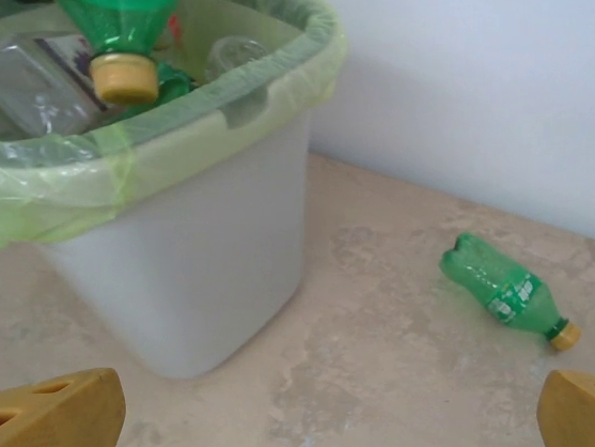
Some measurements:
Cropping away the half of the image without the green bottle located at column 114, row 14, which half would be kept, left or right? Left.
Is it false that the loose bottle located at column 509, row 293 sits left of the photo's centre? Yes.
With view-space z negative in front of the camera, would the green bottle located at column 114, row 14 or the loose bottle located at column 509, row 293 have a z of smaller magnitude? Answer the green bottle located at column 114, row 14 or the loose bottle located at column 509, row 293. The green bottle.
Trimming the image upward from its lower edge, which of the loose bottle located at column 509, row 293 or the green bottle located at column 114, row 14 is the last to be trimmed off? The green bottle.
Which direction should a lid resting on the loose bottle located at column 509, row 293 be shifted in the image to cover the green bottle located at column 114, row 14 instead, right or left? Left.
